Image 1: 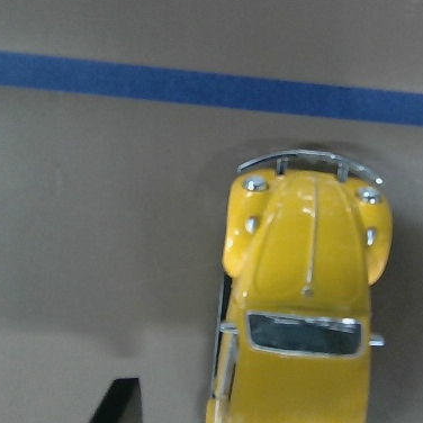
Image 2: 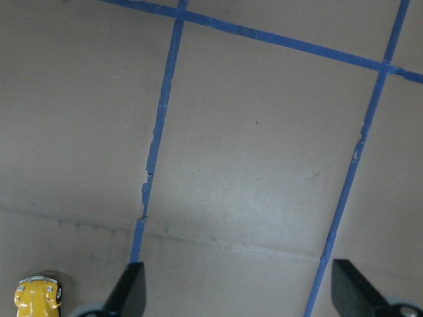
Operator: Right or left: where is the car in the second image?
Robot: Left
